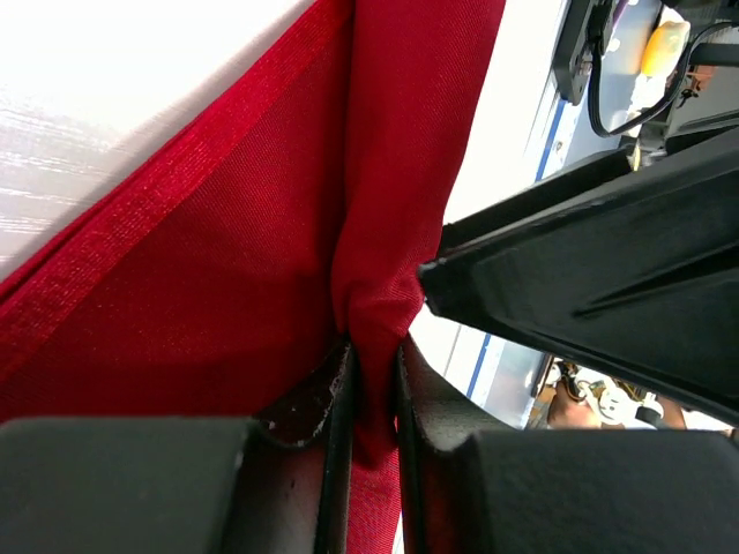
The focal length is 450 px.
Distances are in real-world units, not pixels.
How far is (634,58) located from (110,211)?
2.142 feet

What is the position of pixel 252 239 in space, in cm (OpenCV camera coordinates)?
(-3.0, -1.0, 11.2)

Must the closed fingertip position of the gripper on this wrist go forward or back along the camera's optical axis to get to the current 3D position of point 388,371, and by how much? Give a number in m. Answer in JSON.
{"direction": "back", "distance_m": 0.020}

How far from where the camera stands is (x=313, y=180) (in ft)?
0.413

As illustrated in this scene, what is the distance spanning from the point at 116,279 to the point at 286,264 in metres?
0.045

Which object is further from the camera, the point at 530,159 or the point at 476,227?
the point at 530,159

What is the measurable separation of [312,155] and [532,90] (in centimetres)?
17.9

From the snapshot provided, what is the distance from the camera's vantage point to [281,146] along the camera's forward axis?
0.371 feet

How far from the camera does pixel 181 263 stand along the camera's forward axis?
0.098 meters

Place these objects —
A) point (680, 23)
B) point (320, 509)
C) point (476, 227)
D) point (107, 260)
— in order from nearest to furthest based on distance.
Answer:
point (320, 509) → point (107, 260) → point (476, 227) → point (680, 23)

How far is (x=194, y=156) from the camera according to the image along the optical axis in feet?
0.298

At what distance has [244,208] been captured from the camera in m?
0.107

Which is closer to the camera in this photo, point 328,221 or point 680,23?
point 328,221

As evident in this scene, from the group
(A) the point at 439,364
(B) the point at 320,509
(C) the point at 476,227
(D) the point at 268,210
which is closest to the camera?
(B) the point at 320,509

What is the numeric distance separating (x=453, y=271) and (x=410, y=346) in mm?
33

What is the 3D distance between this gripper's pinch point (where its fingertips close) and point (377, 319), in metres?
0.024

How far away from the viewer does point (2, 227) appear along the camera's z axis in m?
0.065

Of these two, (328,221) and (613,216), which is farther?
(328,221)

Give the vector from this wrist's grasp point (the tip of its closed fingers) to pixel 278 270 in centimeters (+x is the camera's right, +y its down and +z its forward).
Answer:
(-2.4, -2.1, -2.8)

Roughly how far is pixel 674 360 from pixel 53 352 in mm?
124

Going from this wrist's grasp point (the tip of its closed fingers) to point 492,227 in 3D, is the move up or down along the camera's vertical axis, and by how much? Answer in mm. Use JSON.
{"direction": "up", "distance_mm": 36}

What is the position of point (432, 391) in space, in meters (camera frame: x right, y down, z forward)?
(0.012, 0.023, 0.092)

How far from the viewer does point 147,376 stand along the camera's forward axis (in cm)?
9.7

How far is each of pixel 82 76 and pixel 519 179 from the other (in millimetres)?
251

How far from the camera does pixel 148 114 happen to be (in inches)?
3.05

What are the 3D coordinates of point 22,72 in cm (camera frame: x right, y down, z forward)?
(-4.8, -2.8, 6.1)

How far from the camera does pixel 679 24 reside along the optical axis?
59.6cm
